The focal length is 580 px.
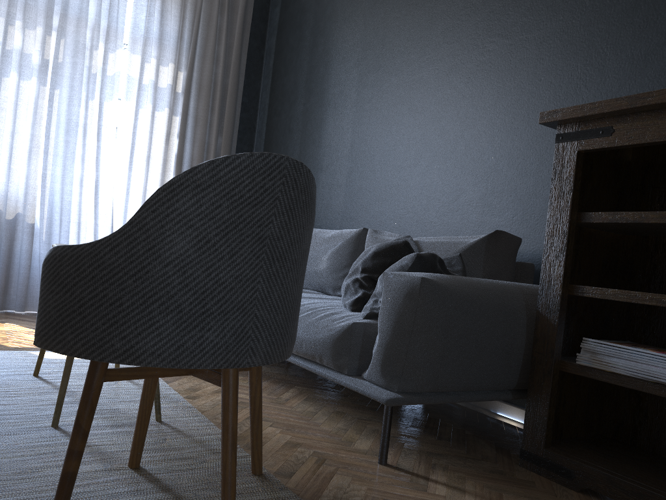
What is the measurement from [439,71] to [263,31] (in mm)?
2516

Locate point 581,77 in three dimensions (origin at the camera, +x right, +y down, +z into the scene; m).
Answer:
(1.01, -0.73, 2.34)

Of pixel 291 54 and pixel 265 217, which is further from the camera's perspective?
pixel 291 54

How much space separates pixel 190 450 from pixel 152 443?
0.12m

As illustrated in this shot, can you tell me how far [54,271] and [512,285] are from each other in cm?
148

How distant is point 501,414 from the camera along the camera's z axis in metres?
2.51

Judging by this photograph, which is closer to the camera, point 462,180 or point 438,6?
point 462,180

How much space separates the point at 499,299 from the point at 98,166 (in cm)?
331

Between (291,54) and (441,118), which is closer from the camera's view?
(441,118)

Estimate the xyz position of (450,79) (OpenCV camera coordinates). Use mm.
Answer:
(611, -933, 3002)

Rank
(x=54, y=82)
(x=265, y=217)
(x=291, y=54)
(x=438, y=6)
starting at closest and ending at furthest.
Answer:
(x=265, y=217)
(x=438, y=6)
(x=54, y=82)
(x=291, y=54)

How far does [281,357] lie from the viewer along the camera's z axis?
1343 millimetres

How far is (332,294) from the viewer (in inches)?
122

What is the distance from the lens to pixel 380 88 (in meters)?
3.54

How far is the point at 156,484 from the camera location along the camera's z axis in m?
1.43

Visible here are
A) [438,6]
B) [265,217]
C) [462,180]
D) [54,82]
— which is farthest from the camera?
[54,82]

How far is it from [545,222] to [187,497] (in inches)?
69.6

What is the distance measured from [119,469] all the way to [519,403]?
1.64m

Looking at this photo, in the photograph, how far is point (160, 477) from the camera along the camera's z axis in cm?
147

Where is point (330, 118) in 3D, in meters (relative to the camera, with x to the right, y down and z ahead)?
(-0.02, -0.98, 4.02)

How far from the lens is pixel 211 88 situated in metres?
4.62

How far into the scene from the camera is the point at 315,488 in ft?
5.00

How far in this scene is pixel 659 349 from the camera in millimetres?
1745
